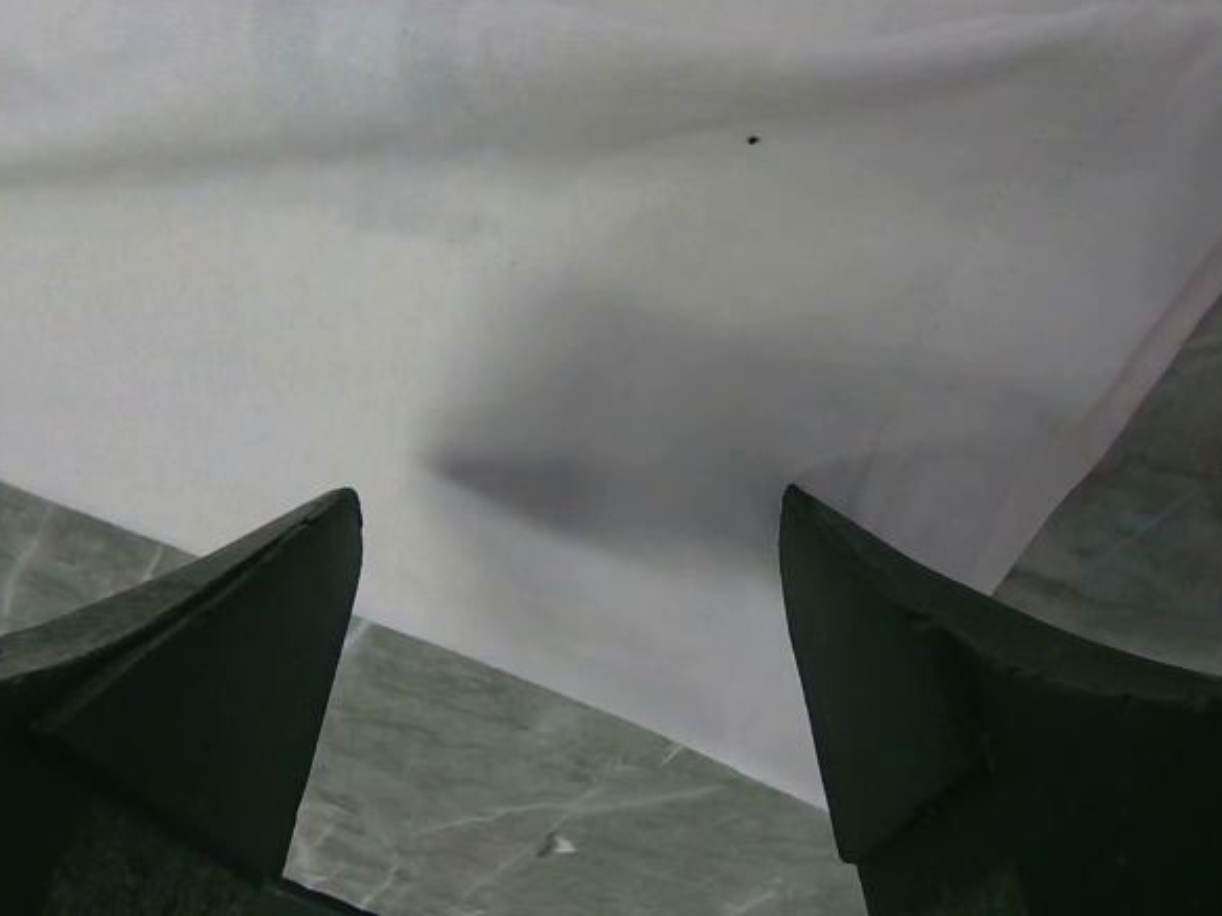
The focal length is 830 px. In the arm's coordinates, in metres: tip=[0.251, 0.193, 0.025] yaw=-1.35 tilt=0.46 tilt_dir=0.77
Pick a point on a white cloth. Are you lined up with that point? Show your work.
White cloth: at (300, 202)
Spot straight below the gripper: (586, 471)
Gap right in the picture ~ -0.052 m
Gap up in the picture ~ 0.050 m
Picture right, in the arm's axes = (cos(yaw), sin(yaw)) = (cos(-1.35), sin(-1.35)) = (0.219, -0.976)
Picture up, in the arm's axes = (-sin(yaw), cos(yaw)) = (0.976, 0.219)
Move = gap right * picture right + gap up * picture up = -0.052 * (0.219, -0.976) + 0.050 * (0.976, 0.219) = (0.037, 0.062) m
Target = tip + move = (0.251, 0.193) + (0.037, 0.062) = (0.288, 0.255) m
Distance to move = sqrt(0.037**2 + 0.062**2) = 0.072 m
Lined up (within 0.02 m)? 0.072 >= 0.02, so no
